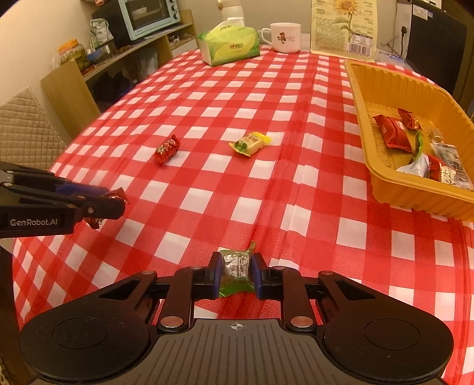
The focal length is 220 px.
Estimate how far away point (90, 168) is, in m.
0.298
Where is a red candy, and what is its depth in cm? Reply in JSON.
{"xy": [170, 146], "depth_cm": 26.7}
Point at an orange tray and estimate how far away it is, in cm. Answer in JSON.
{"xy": [381, 91], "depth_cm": 28.0}
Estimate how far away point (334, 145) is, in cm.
24.9
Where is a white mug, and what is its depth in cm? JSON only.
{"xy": [285, 34], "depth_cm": 44.1}
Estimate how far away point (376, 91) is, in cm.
28.3
